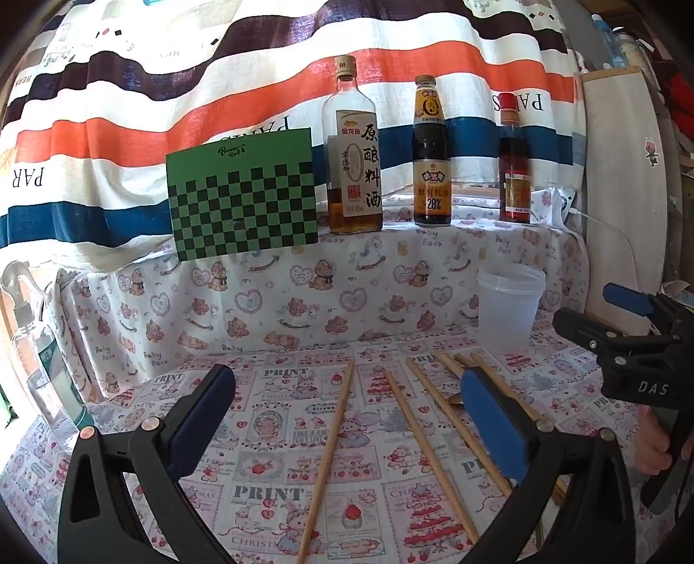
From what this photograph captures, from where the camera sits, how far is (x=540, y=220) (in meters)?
0.446

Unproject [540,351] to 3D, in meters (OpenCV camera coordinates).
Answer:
(0.268, 0.084, 0.289)

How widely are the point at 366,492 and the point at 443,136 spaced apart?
0.437 meters

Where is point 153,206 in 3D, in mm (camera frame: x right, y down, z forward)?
(-282, -123, 303)

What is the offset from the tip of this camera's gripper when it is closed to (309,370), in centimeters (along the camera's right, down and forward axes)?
(-4.4, 6.3, 18.0)

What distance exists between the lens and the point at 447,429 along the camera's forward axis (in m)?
0.203

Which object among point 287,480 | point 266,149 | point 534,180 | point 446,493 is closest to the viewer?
point 446,493

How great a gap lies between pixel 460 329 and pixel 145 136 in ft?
1.884

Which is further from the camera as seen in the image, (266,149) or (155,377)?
(155,377)

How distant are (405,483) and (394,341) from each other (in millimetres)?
219

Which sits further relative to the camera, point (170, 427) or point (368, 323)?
point (368, 323)

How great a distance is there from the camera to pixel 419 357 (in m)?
0.320

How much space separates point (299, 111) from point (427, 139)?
0.195 metres

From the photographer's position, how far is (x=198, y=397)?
7.8cm

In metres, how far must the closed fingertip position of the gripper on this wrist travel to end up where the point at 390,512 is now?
0.121

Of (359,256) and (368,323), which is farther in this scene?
(368,323)

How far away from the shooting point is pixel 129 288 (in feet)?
0.945

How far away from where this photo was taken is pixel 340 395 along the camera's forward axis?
26.2 centimetres

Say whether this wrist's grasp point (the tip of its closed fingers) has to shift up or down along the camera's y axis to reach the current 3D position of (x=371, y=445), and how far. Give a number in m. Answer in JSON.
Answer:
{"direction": "down", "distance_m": 0.097}

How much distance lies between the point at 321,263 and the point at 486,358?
9.53 inches

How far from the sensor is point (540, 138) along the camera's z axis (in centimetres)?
32.6

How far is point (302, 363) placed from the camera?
1.064 ft

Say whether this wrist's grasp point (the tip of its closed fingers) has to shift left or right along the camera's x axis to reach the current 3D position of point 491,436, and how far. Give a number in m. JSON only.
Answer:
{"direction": "right", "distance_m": 0.051}

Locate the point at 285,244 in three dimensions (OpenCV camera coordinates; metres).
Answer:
(-0.068, -0.052, 0.294)

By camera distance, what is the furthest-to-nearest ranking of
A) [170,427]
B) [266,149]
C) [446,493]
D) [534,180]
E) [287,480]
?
[534,180] → [266,149] → [287,480] → [446,493] → [170,427]

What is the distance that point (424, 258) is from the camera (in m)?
0.348

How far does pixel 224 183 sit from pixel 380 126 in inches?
9.55
